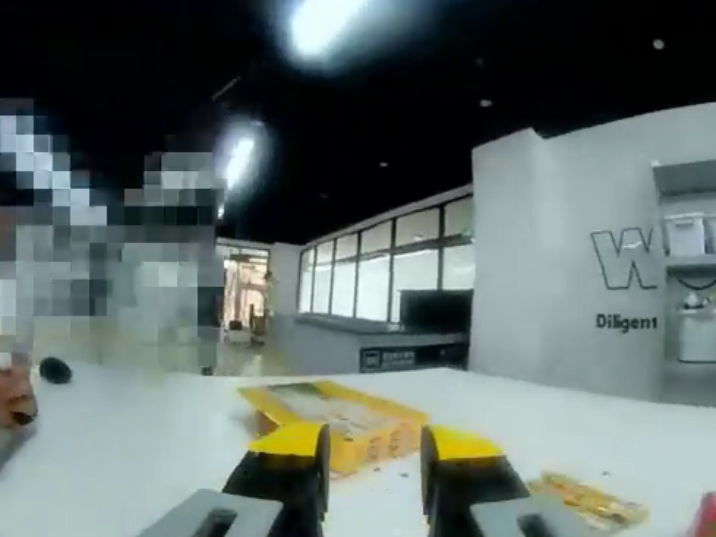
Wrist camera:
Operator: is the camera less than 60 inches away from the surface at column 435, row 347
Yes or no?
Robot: no
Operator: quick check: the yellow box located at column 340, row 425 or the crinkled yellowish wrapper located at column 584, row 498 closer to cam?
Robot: That would be the crinkled yellowish wrapper.
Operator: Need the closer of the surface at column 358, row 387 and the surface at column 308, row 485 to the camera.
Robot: The surface at column 308, row 485 is nearer the lens.
